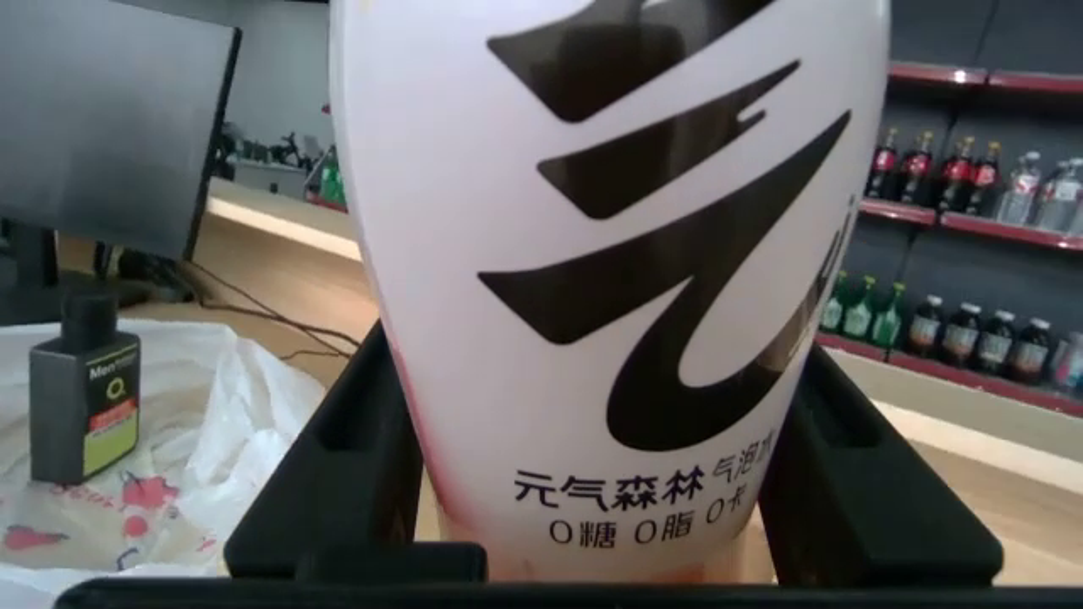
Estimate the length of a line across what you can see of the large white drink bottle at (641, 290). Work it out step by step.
Actual size ≈ 5.6 cm
Opposite edges: (378, 290), (828, 290)
Apparent size = 828 − 378 = 450 px
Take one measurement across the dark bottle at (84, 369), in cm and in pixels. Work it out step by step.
Actual size ≈ 13.4 cm
Opposite edges: (84, 293), (84, 479)
Apparent size = 479 − 293 = 186 px
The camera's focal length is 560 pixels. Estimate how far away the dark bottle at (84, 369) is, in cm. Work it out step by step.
Distance = focal length × actual size / apparent size = 560 × 13.4 / 186 = 40.3 cm
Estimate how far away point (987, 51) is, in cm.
169.3
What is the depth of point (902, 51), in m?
1.804
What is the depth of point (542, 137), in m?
0.052
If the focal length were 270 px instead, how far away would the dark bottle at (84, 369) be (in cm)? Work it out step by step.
Distance = focal length × actual size / apparent size = 270 × 13.4 / 186 = 19.5 cm
